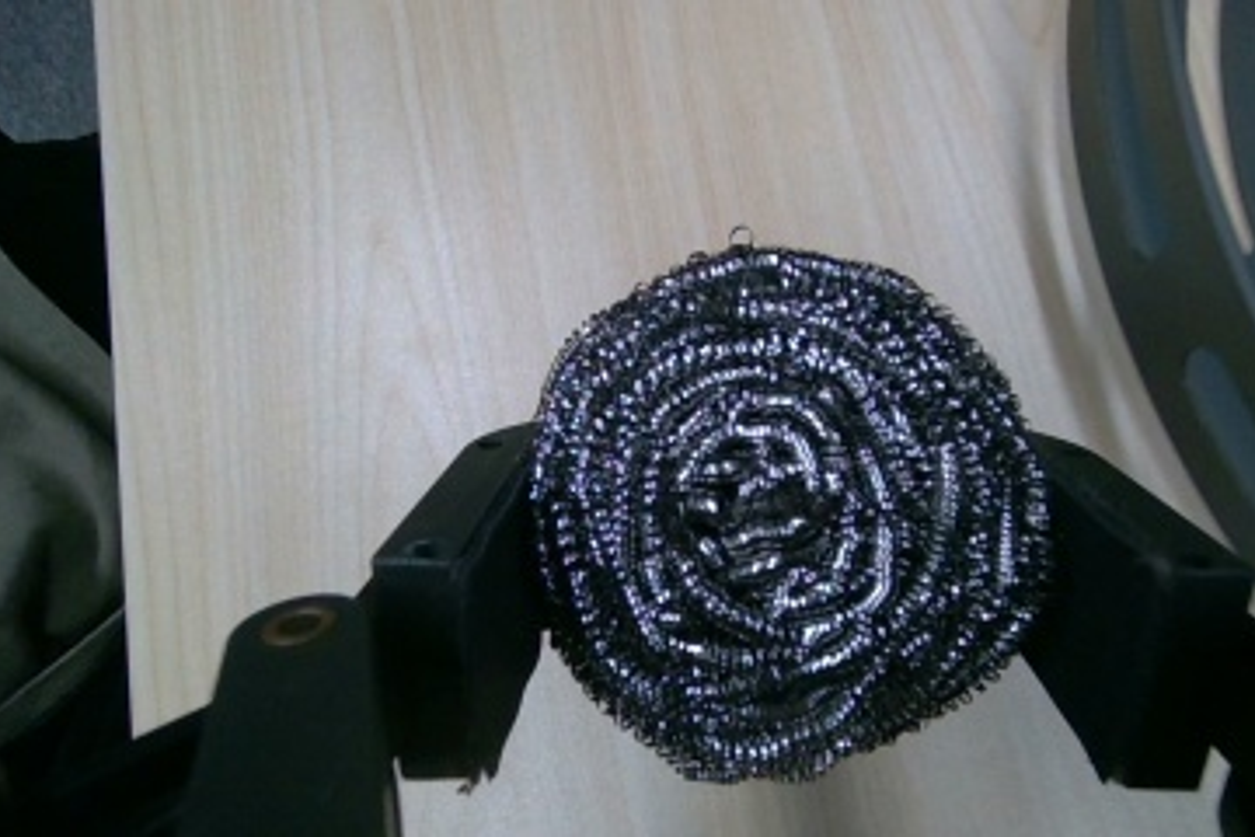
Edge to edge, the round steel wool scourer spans 4.8cm.
